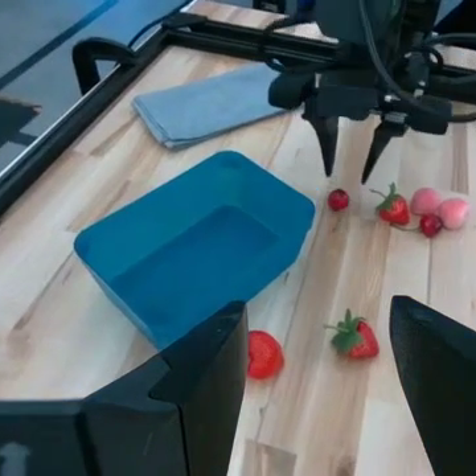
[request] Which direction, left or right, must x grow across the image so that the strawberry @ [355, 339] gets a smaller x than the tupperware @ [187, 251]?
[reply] Left
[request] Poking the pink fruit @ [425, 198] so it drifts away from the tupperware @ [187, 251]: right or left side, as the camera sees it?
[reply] Left
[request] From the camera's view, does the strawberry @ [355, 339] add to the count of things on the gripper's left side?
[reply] No
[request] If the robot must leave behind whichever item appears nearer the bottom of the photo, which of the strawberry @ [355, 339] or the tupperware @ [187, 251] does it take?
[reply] The tupperware
